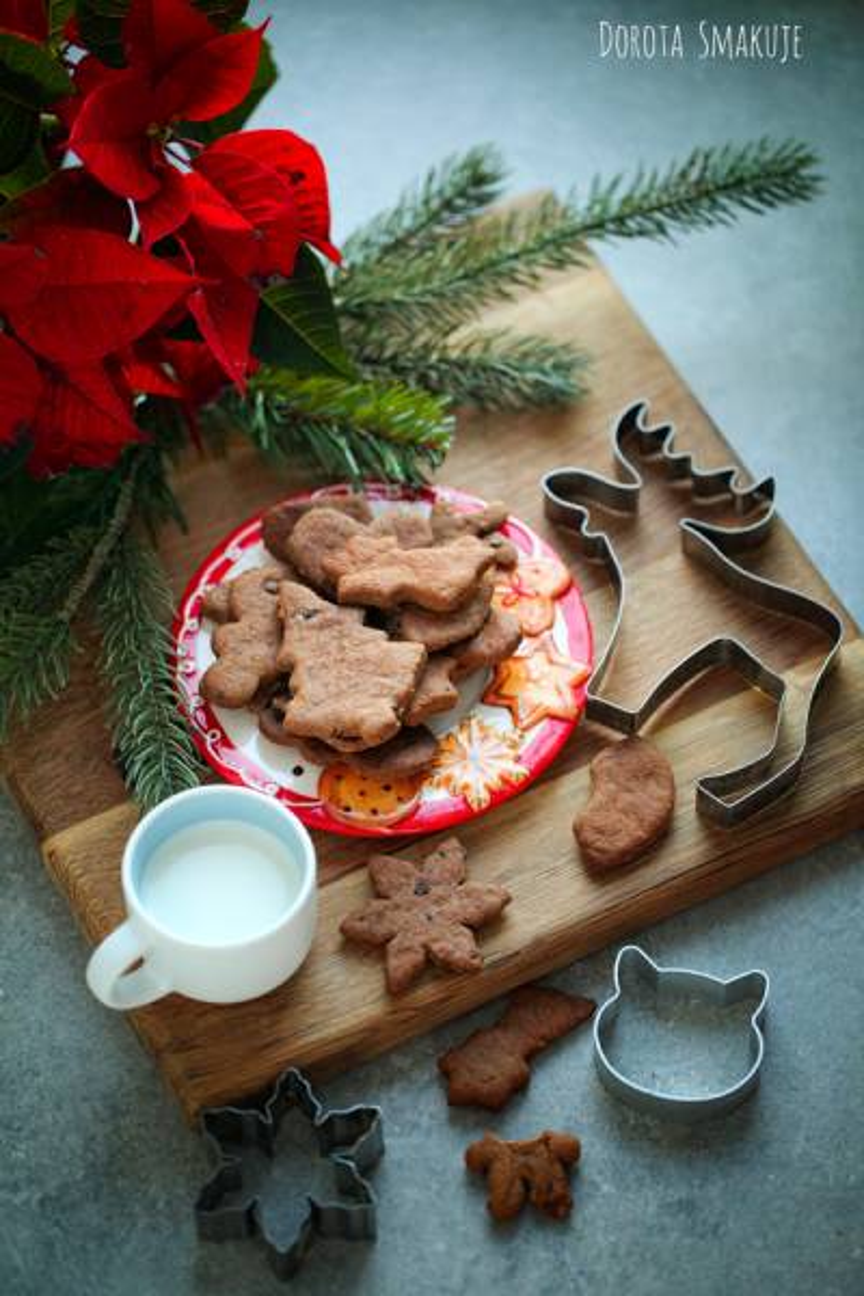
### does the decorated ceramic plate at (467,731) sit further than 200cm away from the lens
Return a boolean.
False

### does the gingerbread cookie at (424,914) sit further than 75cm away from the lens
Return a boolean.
True

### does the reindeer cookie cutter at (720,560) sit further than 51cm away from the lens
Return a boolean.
True

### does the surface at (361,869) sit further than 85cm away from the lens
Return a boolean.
True

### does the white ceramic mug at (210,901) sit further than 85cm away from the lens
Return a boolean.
True

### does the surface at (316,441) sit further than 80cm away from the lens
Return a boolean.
True

